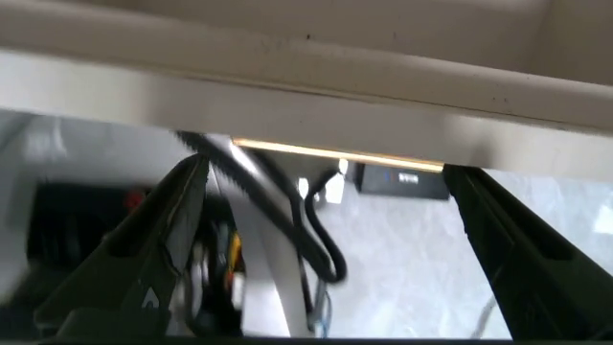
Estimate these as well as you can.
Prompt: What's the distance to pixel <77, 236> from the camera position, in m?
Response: 0.495 m from the camera.

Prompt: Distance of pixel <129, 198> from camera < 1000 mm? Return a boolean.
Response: true

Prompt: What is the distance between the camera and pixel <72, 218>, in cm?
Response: Roughly 49.0 cm from the viewpoint.

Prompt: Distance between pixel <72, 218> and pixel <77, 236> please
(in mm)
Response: Approximately 29 mm.

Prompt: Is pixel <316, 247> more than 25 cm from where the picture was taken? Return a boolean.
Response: true

